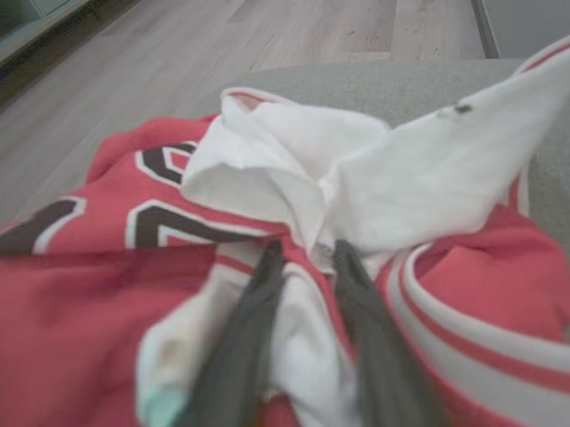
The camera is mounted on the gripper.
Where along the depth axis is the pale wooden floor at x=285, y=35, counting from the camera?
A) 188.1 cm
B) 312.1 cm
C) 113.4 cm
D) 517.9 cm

C) 113.4 cm

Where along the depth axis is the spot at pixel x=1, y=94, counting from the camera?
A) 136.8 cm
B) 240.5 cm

A) 136.8 cm

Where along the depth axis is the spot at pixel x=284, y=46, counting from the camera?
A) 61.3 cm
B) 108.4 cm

B) 108.4 cm

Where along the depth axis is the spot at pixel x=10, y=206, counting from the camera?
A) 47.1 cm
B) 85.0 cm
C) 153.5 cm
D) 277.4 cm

B) 85.0 cm

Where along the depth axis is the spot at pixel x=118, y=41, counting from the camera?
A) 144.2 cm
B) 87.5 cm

A) 144.2 cm

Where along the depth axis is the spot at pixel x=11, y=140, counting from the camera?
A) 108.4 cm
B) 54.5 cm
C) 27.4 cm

A) 108.4 cm

